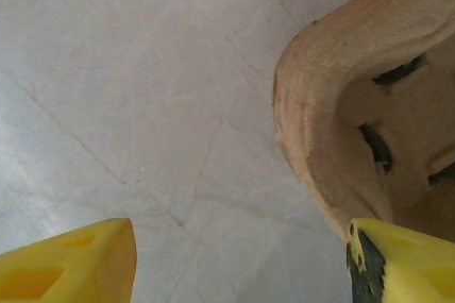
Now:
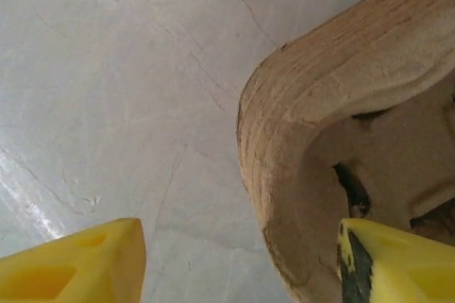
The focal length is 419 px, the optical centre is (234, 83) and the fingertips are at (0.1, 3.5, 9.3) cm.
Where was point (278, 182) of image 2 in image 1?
[318, 118]
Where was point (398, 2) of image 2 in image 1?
out of view
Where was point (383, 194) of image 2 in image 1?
[403, 152]
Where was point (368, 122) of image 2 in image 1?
[389, 87]
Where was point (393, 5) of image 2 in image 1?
out of view
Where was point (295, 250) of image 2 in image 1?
[334, 185]
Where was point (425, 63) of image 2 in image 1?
[439, 18]
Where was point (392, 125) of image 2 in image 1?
[410, 90]
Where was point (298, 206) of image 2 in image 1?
[333, 144]
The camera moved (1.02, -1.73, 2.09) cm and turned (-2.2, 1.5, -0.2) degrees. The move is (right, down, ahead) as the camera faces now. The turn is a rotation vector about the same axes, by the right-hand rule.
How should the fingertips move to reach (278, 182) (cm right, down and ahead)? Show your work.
In image 1: (318, 118)
Lens distortion: small
With the camera's turn undone = (318, 118) rotated by (2.2, -1.5, 0.2) degrees = (306, 102)
Shift in y = 102 - 182 = -80 px
Pixels from centre = 102 - 83 = 19 px
Depth = (focal length * move down - pixels from centre * move ahead) / shift = (419 * (-1.73) - 19 * 2.09) / (-80) = (-724.87 - 39.71) / (-80) = -764.58 / (-80) = 9.6 cm
Right of the camera = (x - centre x) * depth / focal length = (278 - 234) * 9.6 / 419 = 1.0 cm
Down from the camera = (y - centre y) * depth / focal length = (182 - 83) * 9.6 / 419 = 2.3 cm
Offset = (right, down, depth) - fingertips = (1.0, 2.3, 9.6) - (0.1, 3.5, 9.3) = (0.9, -1.2, 0.3) cm
Would closing now pinch that exact spot? maybe
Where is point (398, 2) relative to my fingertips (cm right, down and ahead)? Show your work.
In image 1: out of view, so can't triangulate
Estimated depth ~ 11.4 cm
Right of the camera = (x - centre x) * depth / focal length = (398 - 234) * 11.4 / 419 = 4.5 cm
Down from the camera = (y - centre y) * depth / focal length = (2 - 83) * 11.4 / 419 = -2.2 cm
Offset = (right, down, depth) - fingertips = (4.5, -2.2, 11.4) - (0.1, 3.5, 9.3) = (4.4, -5.7, 2.1) cm
Would closing now pinch that exact spot? no
